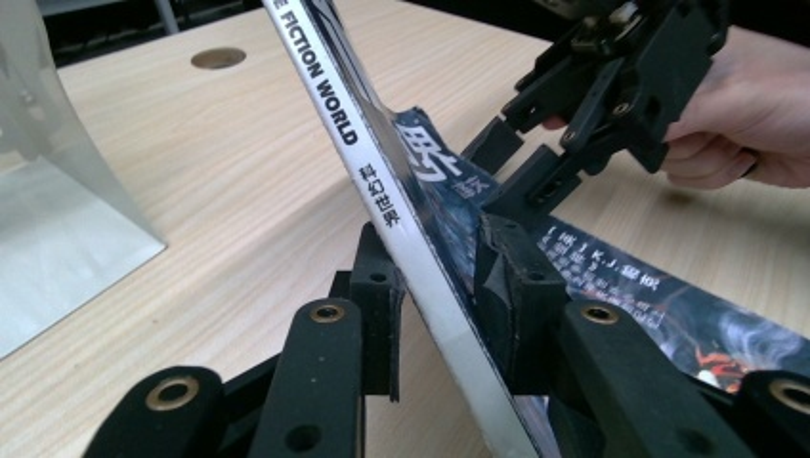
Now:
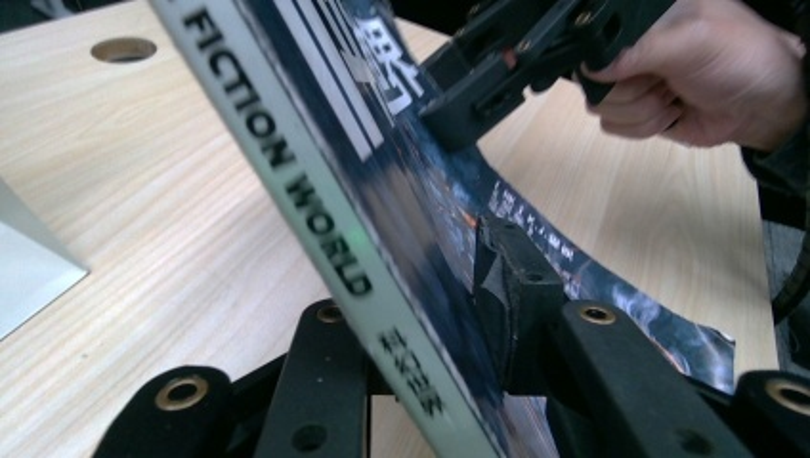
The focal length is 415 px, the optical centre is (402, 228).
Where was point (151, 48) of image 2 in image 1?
[242, 56]
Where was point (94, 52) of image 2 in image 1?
[193, 61]
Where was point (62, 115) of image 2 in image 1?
[161, 113]
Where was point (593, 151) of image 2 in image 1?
hidden
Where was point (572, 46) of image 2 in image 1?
moved
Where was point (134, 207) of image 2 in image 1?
[212, 191]
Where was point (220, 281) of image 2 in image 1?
[283, 261]
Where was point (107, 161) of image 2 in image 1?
[193, 151]
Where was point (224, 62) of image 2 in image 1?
moved
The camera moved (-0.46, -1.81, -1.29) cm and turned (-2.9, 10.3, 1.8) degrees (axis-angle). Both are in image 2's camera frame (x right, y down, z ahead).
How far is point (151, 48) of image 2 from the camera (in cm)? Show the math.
In image 1: (242, 56)
Lens distortion: small
Without the rotation = (242, 56) rotated by (2.9, -10.3, -1.8) degrees = (137, 20)
Shift in y = 20 - 48 = -28 px
Pixels from centre = 20 - 228 = -208 px
Depth = (focal length · move down - pixels from centre · move ahead) / shift = (415 · (-1.81) - (-208) · (-1.29)) / (-28) = (-751.15 - 268.32) / (-28) = -1019.47 / (-28) = 36.4 cm
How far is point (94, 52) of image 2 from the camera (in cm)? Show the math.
In image 1: (193, 61)
Lens distortion: small
Without the rotation = (193, 61) rotated by (2.9, -10.3, -1.8) degrees = (76, 23)
Shift in y = 23 - 52 = -29 px
Pixels from centre = 23 - 228 = -205 px
Depth = (focal length · move down - pixels from centre · move ahead) / shift = (415 · (-1.81) - (-205) · (-1.29)) / (-29) = (-751.15 - 264.45) / (-29) = -1015.6 / (-29) = 35.0 cm
